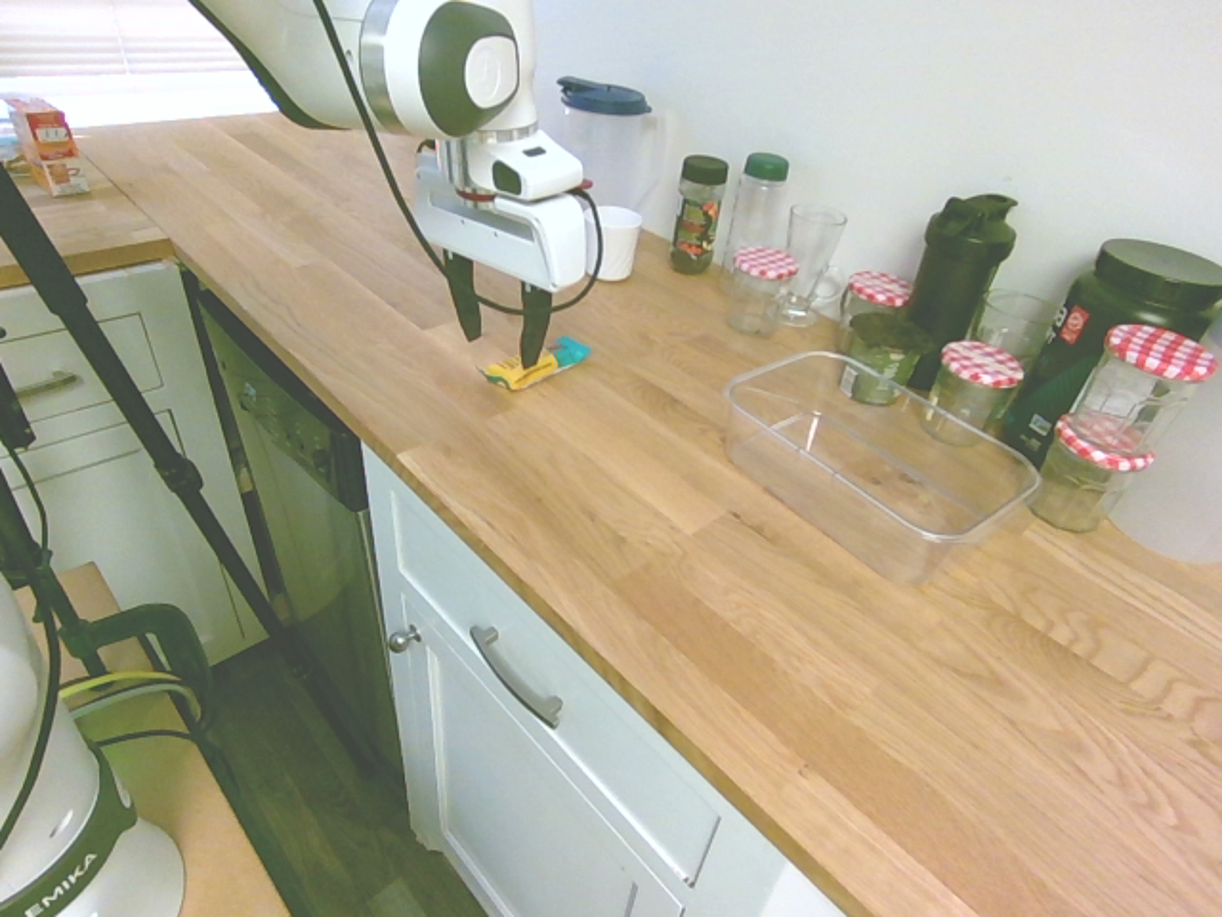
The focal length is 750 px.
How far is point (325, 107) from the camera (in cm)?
53.3
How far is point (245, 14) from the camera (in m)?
0.473
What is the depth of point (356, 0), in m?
0.496
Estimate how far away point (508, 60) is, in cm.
53.4
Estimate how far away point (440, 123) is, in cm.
51.4
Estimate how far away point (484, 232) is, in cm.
66.9
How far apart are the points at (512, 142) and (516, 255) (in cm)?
9.2
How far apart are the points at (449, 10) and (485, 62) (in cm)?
3.8
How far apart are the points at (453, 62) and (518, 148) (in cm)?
12.1
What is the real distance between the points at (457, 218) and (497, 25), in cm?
20.2
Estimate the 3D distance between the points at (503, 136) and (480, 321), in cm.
21.5
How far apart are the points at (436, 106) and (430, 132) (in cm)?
3.1
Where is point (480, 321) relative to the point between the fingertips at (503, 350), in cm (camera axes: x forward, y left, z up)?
1.6, 2.6, 3.2
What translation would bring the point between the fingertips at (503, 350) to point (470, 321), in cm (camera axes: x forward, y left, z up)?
0.5, 3.4, 3.0
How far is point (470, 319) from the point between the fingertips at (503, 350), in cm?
4.7
